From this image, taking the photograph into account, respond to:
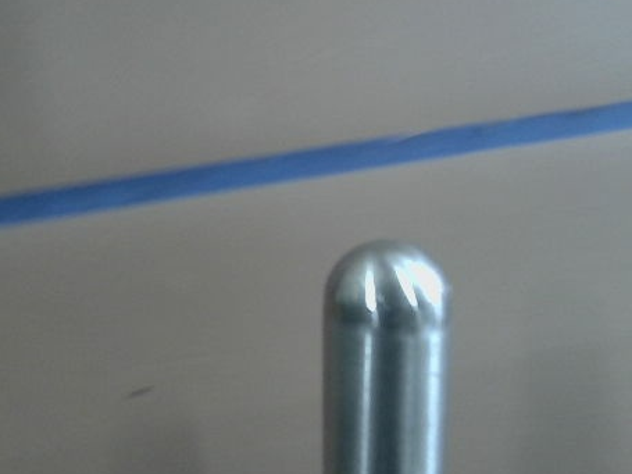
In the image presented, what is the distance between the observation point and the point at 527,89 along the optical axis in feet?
0.617

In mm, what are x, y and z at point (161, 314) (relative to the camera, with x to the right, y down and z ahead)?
(-46, 23, 193)

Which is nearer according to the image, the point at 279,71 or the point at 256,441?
the point at 279,71

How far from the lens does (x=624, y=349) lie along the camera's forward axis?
0.206 m

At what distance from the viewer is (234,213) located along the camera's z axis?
0.189 metres

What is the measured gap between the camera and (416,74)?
18.5 cm

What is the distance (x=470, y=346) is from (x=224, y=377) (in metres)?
0.076

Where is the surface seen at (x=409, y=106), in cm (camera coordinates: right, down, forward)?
(2.7, -3.8, 18.7)

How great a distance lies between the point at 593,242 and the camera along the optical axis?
19.8 centimetres

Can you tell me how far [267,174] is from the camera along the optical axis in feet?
0.615

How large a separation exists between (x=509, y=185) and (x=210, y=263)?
0.303 ft

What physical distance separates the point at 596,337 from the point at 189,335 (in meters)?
0.127

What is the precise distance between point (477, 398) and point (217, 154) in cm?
11.1

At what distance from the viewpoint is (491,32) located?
0.603 ft

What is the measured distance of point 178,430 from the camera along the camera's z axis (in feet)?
0.656

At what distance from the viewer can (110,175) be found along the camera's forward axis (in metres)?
0.184

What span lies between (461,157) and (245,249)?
70mm

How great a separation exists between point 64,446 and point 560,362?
155 mm

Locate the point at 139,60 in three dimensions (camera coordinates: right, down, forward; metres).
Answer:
(-0.049, -0.049, 0.179)
